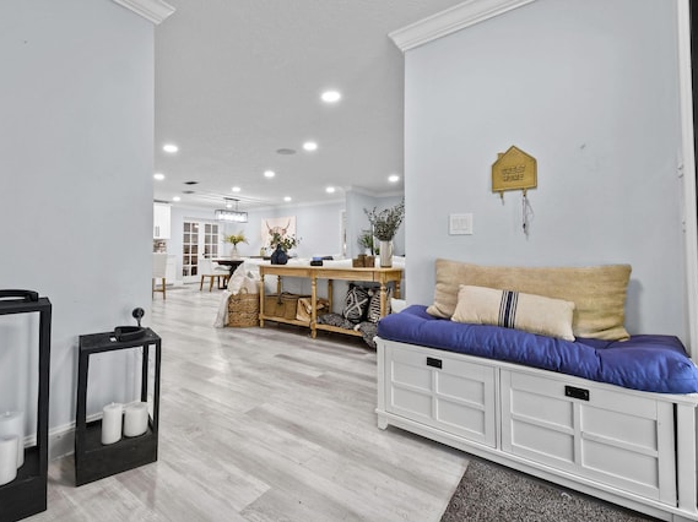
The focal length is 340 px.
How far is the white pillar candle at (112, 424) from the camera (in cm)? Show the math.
Opposite edges: (113, 403), (111, 444)
Actual span ≈ 18.5 cm
Apparent span = sqrt((113 - 111)^2 + (444 - 403)^2) = 41 px
Distance = focal length * actual span / apparent span = 340 * 18.5 / 41 = 153.4 cm
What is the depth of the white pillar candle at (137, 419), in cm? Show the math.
Opposite edges: (136, 401), (136, 436)
Actual span ≈ 16.5 cm
Apparent span = 436 - 401 = 35 px
Distance = focal length * actual span / apparent span = 340 * 16.5 / 35 = 160.3 cm
